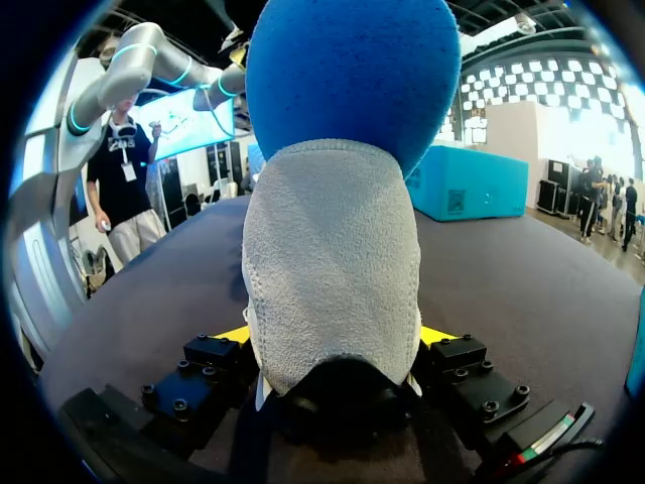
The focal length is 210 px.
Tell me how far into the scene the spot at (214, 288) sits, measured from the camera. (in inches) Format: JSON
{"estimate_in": 8.2}

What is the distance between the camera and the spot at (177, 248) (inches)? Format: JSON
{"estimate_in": 13.2}

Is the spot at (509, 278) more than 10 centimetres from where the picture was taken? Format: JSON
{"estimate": true}

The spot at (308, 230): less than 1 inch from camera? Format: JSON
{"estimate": false}

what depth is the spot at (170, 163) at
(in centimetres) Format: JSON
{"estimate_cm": 204.2}

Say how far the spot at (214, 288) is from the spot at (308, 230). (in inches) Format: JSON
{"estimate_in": 7.7}

